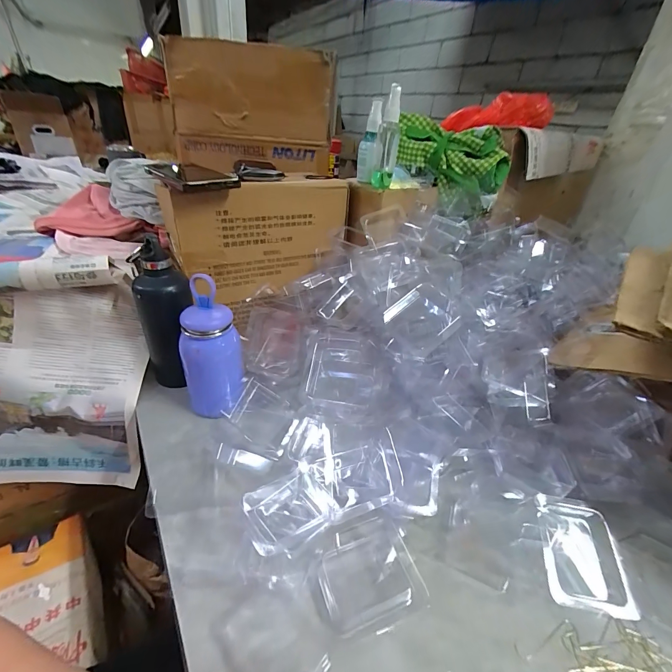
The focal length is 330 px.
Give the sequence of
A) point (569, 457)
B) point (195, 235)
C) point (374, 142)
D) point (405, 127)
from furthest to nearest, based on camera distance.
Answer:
point (405, 127), point (374, 142), point (195, 235), point (569, 457)

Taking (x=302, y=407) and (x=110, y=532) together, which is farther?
(x=110, y=532)

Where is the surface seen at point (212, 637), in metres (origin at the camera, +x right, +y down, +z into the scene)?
(-0.100, 0.243, 0.266)

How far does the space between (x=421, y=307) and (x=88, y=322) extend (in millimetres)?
475

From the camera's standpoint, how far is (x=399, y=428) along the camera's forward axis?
0.42 m

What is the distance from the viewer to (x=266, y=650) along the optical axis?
0.861ft

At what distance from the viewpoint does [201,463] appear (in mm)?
406

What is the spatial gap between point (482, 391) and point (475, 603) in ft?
0.71

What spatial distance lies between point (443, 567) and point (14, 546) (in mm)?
686

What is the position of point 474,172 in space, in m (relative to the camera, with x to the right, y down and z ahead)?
(0.237, -0.280, 0.564)

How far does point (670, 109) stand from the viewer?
2.191 ft

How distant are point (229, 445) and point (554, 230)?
25.43 inches

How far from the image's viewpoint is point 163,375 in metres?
0.51

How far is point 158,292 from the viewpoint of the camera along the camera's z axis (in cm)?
43.3

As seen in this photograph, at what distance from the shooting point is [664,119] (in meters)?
0.68

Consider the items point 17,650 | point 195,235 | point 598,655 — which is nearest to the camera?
point 17,650

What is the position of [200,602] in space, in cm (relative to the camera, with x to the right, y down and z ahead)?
(-11.7, 23.0, 28.5)

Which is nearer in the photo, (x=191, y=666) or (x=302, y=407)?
(x=191, y=666)

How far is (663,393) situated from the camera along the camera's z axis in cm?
44.5

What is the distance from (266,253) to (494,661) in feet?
1.81

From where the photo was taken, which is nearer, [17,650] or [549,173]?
[17,650]

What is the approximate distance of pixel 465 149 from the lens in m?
0.56

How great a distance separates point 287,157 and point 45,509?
2.752 feet
